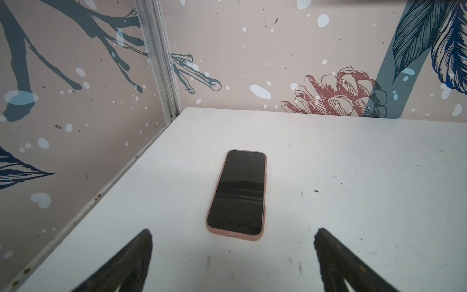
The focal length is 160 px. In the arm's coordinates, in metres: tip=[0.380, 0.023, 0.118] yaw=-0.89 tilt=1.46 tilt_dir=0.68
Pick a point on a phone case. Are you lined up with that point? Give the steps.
Phone case: at (218, 231)
Where the gripper would land if lowered straight down: below the image
Offset right in the image ≈ -0.018 m
Offset up in the image ≈ 0.062 m
Image right, in the arm's axes = (cos(yaw), sin(yaw)) = (cos(-0.89), sin(-0.89)) = (0.629, -0.777)
Image up, in the arm's axes = (-sin(yaw), cos(yaw)) = (0.777, 0.629)
Move = offset right × image right + offset up × image up = -0.018 × (0.629, -0.777) + 0.062 × (0.777, 0.629) = (0.037, 0.053) m
New position = tip + move = (0.380, 0.023) + (0.037, 0.053) = (0.417, 0.076) m
Distance to move = √(0.037² + 0.053²) = 0.065 m
Lined up (within 0.02 m)? 0.065 ≥ 0.02, so no
